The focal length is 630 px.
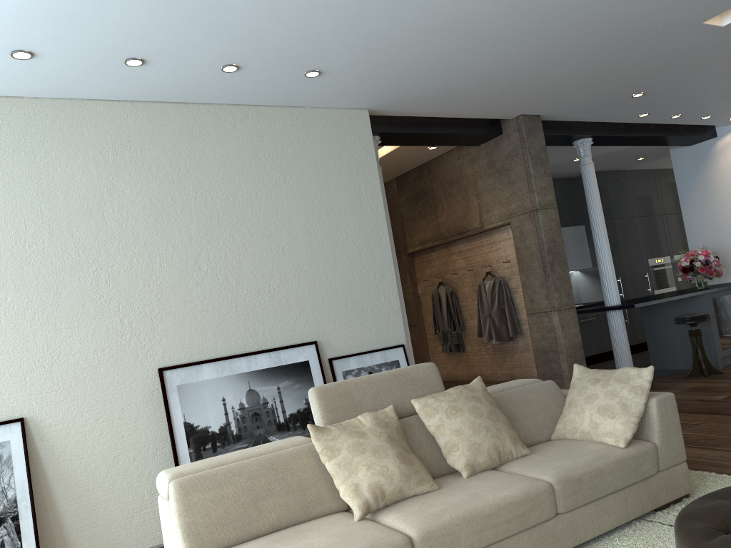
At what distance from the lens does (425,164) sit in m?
7.71

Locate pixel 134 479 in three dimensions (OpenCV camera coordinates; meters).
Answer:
(-1.49, 1.32, 4.08)

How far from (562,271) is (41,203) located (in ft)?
15.1

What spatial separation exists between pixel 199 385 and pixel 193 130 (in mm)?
1825

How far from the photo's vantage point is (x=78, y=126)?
166 inches

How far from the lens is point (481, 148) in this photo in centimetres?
683

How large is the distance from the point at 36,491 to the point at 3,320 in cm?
105

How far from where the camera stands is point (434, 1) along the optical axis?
3.68 meters

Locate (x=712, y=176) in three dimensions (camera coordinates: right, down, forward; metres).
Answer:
(4.73, -1.33, 8.61)

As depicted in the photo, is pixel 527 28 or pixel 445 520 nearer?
pixel 445 520

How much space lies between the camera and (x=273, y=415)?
4490mm

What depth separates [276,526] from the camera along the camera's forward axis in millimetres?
2770

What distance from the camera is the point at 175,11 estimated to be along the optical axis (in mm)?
3332

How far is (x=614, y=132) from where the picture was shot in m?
7.44

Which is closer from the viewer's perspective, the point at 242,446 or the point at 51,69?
the point at 51,69

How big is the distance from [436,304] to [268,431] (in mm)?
3833

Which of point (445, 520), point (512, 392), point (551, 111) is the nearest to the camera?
point (445, 520)

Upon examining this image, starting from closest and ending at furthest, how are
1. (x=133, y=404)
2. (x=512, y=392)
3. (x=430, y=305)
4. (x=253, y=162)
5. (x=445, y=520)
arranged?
(x=445, y=520) → (x=512, y=392) → (x=133, y=404) → (x=253, y=162) → (x=430, y=305)

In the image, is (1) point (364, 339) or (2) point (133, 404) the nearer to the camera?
(2) point (133, 404)

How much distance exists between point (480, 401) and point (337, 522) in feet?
3.46

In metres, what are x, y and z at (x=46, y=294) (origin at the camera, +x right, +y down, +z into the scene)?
(-2.00, 0.13, 3.97)

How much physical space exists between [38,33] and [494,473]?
128 inches

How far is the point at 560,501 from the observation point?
292 centimetres
